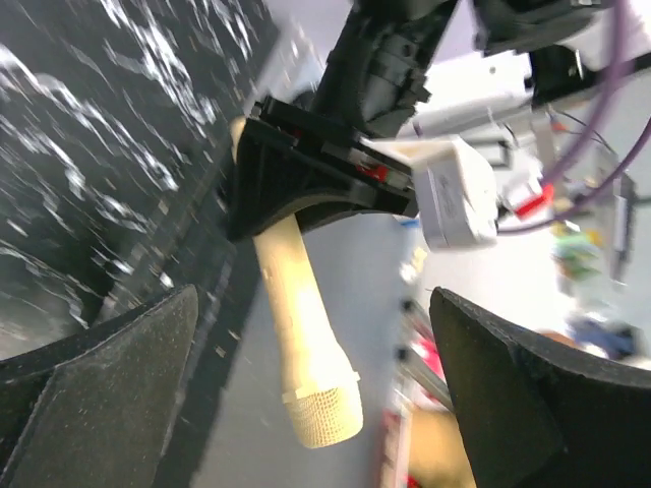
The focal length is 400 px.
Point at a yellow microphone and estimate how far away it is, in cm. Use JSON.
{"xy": [321, 401], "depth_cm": 22.3}
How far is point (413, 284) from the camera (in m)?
0.901
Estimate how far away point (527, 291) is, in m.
2.336
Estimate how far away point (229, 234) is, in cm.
28.4
